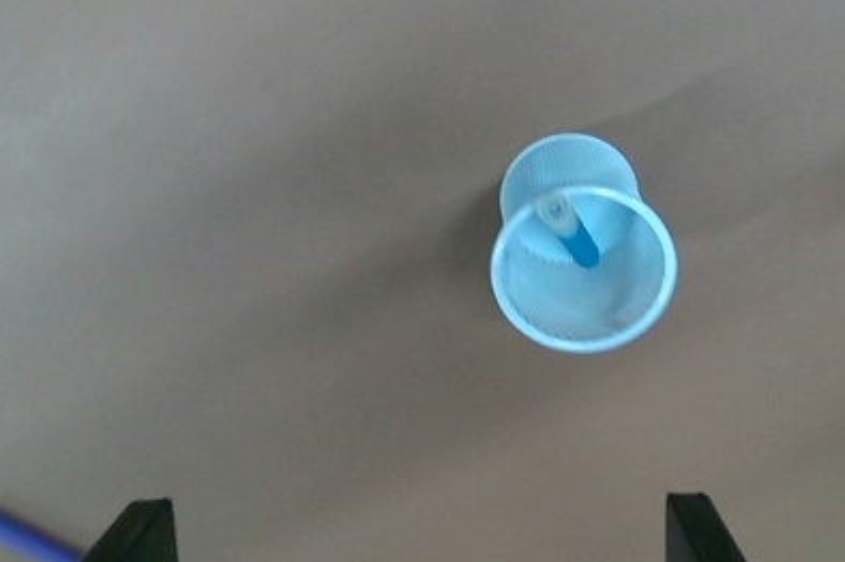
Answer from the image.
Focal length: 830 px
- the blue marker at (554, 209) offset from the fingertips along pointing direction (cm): 23
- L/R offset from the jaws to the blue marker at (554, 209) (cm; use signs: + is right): +5
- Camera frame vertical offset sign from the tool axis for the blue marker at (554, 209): up
